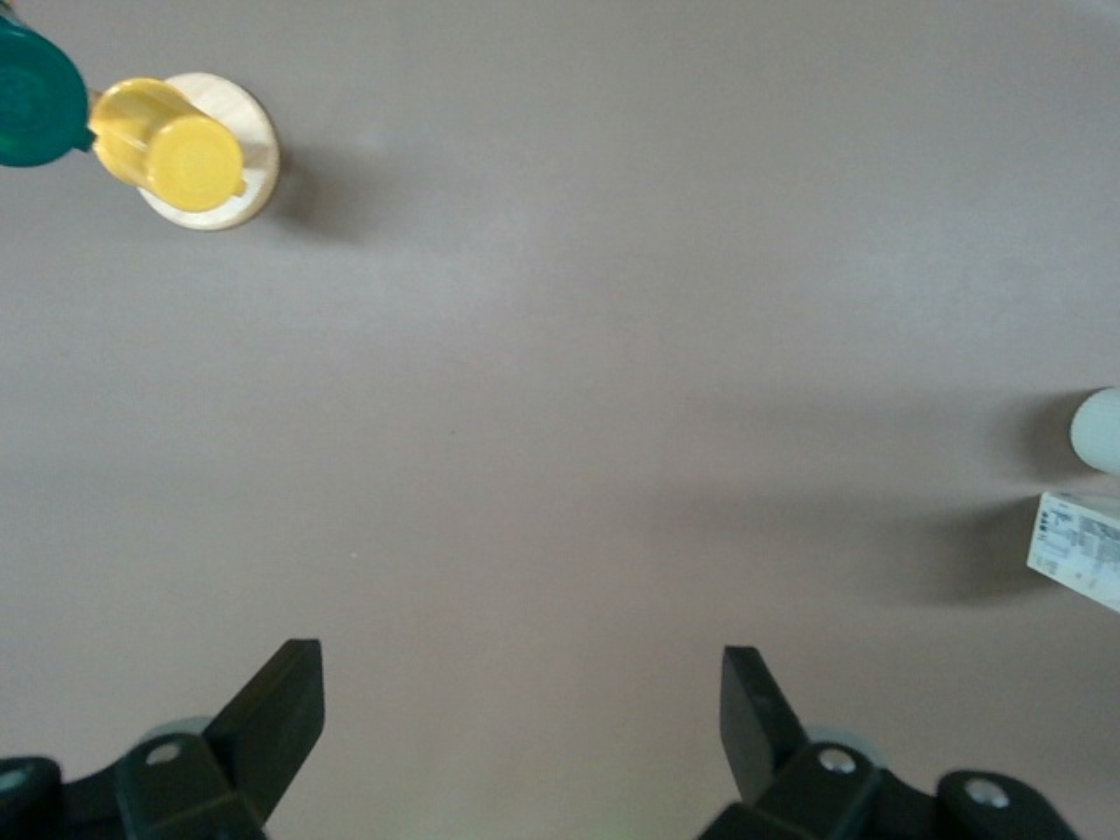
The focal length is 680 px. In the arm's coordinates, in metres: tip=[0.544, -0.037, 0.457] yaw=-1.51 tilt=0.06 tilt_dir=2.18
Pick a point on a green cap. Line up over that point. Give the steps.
Green cap: pixel (44, 100)
Going straight down, the gripper lands at: (578, 435)
Offset right in the image ~ -0.253 m
Offset up in the image ~ 0.209 m
Image right, in the arm's axes = (cos(yaw), sin(yaw)) = (cos(-1.51), sin(-1.51)) = (0.061, -0.998)
Image up, in the arm's axes = (-sin(yaw), cos(yaw)) = (0.998, 0.061)
Move = offset right * image right + offset up * image up = -0.253 * (0.061, -0.998) + 0.209 * (0.998, 0.061) = (0.193, 0.265) m
Target = tip + move = (0.544, -0.037) + (0.193, 0.265) = (0.737, 0.228) m
Distance to move = sqrt(0.193**2 + 0.265**2) = 0.328 m
Lined up already (within 0.02 m)? 0.328 >= 0.02, so no
